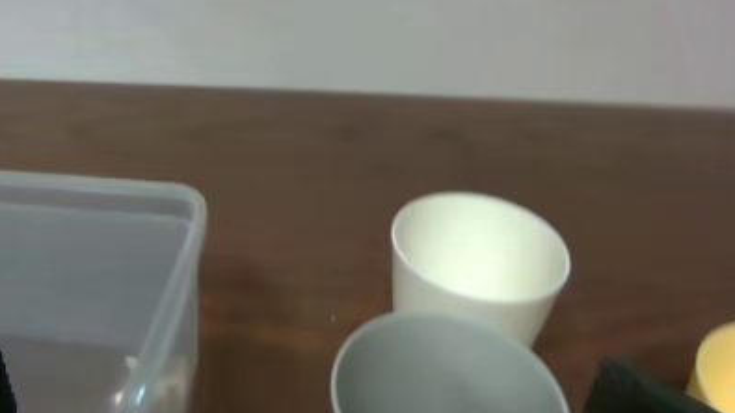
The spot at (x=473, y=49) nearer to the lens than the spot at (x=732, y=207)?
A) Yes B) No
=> B
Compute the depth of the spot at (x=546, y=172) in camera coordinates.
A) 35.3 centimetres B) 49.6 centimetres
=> B
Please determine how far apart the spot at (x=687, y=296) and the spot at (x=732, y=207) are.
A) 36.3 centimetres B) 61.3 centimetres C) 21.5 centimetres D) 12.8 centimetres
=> D
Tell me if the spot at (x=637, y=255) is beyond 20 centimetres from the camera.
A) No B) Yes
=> B
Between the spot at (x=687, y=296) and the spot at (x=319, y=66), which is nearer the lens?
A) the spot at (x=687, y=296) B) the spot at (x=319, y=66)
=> A
